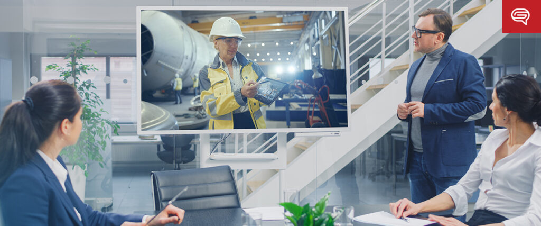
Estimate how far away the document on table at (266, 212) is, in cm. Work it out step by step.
Opposite edges: (245, 212), (284, 211)
Real span ~ 15.2 cm
Span in pixels = sqrt((284 - 245)**2 + (212 - 211)**2) = 39 px
Focal length ~ 420 px
Distance from the camera = focal length * real span / span in pixels = 420 * 15.2 / 39 = 163.7 cm
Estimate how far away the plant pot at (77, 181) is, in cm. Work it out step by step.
Opposite edges: (79, 165), (80, 198)
Real span ~ 26.8 cm
Span in pixels = sqrt((80 - 79)**2 + (198 - 165)**2) = 33 px
Distance from the camera = focal length * real span / span in pixels = 420 * 26.8 / 33 = 341.1 cm
